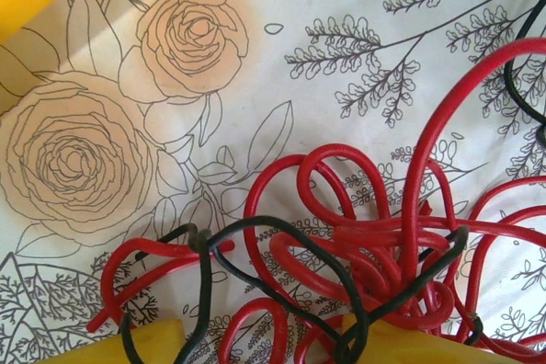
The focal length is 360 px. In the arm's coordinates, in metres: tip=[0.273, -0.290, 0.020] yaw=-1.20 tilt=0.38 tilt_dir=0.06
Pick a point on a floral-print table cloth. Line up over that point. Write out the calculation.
Floral-print table cloth: pixel (130, 115)
Going straight down, the gripper lands at: (259, 325)
Gap right in the image ≈ -0.032 m
Gap up in the image ≈ 0.056 m
Image right, in the arm's axes = (cos(yaw), sin(yaw)) = (cos(-1.20), sin(-1.20)) = (0.362, -0.932)
Image up, in the arm's axes = (-sin(yaw), cos(yaw)) = (0.932, 0.362)
Move = gap right × image right + gap up × image up = -0.032 × (0.362, -0.932) + 0.056 × (0.932, 0.362) = (0.041, 0.050) m
Goal = tip + move = (0.273, -0.290) + (0.041, 0.050) = (0.314, -0.240) m
Length of the move = √(0.041² + 0.050²) = 0.065 m
Lined up to begin with (within 0.02 m)? 0.065 ≥ 0.02, so no
